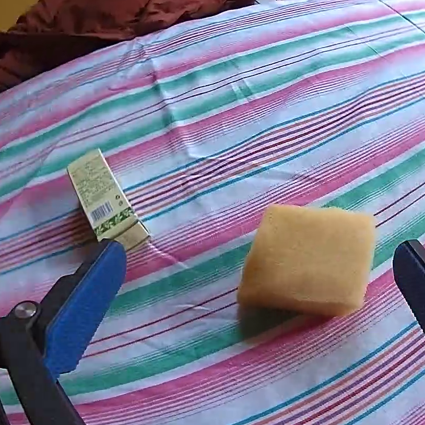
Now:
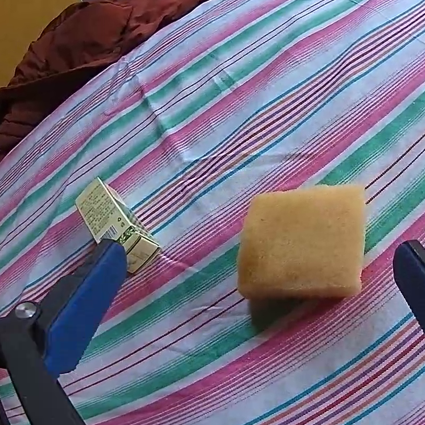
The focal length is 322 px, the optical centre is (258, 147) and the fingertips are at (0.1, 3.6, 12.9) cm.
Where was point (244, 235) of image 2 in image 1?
[256, 239]
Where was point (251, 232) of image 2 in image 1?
[263, 237]
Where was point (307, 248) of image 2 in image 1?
[317, 262]
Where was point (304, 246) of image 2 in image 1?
[314, 260]
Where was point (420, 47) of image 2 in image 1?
out of view
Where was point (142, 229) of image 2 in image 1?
[136, 214]
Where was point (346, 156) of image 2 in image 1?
[351, 188]
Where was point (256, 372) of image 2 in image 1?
[236, 378]
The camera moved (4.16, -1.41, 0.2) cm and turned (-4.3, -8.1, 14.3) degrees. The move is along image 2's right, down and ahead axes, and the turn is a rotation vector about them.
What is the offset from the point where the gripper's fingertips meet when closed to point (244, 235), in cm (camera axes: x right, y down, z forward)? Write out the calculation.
Same point in image 1: (256, 239)
Lens distortion: small
Corrected for the turn = (256, 239) rotated by (4.3, 8.1, -14.3) degrees = (321, 207)
Disparity in x = 321 - 244 = 77 px
Pixels from centre = 321 - 258 = 63 px
Depth = (focal length * move right - pixels from centre * move ahead) / disparity = (322 * 4.16 - 63 * 0.2) / 77 = (1339.52 - 12.6) / 77 = 1326.92 / 77 = 17.2 cm
Right of the camera = (x - centre x) * depth / focal length = (244 - 258) * 17.2 / 322 = -0.7 cm
Down from the camera = (y - centre y) * depth / focal length = (235 - 147) * 17.2 / 322 = 4.7 cm
Offset = (right, down, depth) - fingertips = (-0.7, 4.7, 17.2) - (0.1, 3.6, 12.9) = (-0.8, 1.1, 4.3) cm
Would the fingertips close on that exact spot? no
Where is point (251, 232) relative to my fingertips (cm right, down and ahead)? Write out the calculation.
Same point in image 1: (263, 237)
Lens distortion: small
Corrected for the turn = (263, 237) rotated by (4.3, 8.1, -14.3) degrees = (327, 203)
Disparity in x = 327 - 251 = 76 px
Pixels from centre = 327 - 258 = 69 px
Depth = (focal length * move right - pixels from centre * move ahead) / disparity = (322 * 4.16 - 69 * 0.2) / 76 = (1339.52 - 13.8) / 76 = 1325.72 / 76 = 17.4 cm
Right of the camera = (x - centre x) * depth / focal length = (251 - 258) * 17.4 / 322 = -0.4 cm
Down from the camera = (y - centre y) * depth / focal length = (232 - 147) * 17.4 / 322 = 4.6 cm
Offset = (right, down, depth) - fingertips = (-0.4, 4.6, 17.4) - (0.1, 3.6, 12.9) = (-0.5, 1.0, 4.5) cm
Would the fingertips close on that exact spot? no
